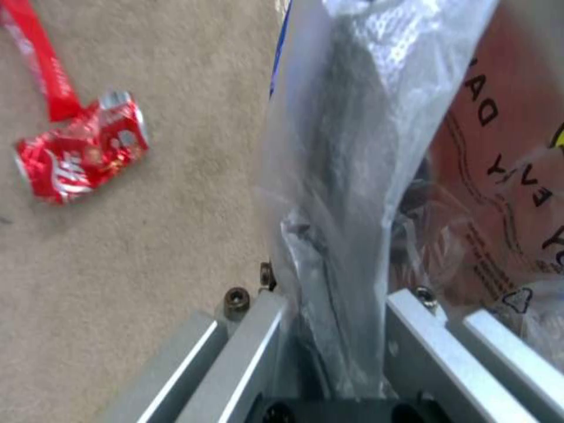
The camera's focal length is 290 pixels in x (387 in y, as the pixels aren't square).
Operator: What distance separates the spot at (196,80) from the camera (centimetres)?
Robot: I'd say 43.4 centimetres.
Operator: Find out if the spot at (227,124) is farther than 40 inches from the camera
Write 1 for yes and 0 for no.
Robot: 0
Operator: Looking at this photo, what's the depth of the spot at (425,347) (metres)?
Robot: Its depth is about 0.073 metres.
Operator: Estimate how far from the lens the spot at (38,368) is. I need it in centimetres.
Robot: About 31.3 centimetres from the camera.
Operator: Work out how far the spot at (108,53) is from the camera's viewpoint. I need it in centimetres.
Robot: Estimated at 38.2 centimetres.
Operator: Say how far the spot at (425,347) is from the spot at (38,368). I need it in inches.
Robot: 15.9 inches
